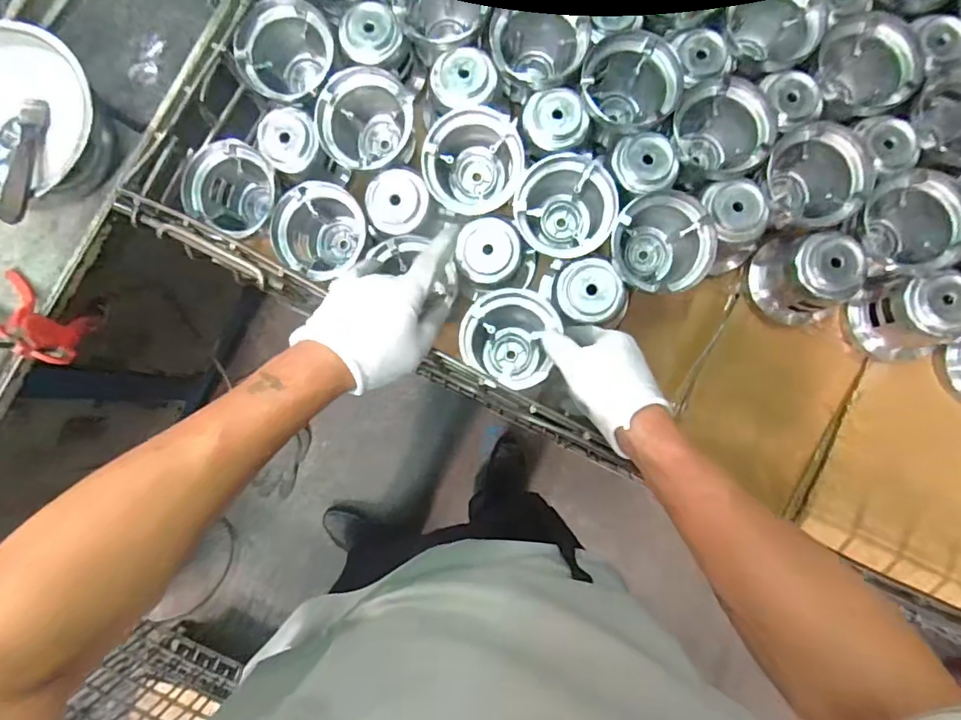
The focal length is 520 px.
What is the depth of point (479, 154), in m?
0.48
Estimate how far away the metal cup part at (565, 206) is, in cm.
51.5
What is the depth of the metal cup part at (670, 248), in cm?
50.9
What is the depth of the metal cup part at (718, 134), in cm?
51.6
